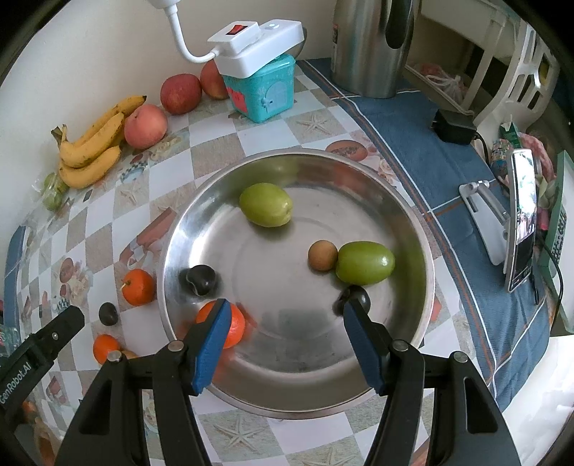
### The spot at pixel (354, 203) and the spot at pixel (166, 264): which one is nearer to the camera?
spot at pixel (166, 264)

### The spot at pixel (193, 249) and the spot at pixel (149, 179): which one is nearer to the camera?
spot at pixel (193, 249)

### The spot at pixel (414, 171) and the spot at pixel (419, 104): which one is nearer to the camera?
spot at pixel (414, 171)

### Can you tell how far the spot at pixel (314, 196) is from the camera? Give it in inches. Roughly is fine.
8

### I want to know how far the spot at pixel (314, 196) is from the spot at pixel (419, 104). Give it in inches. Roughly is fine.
12

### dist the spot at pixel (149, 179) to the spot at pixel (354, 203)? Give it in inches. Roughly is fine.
10

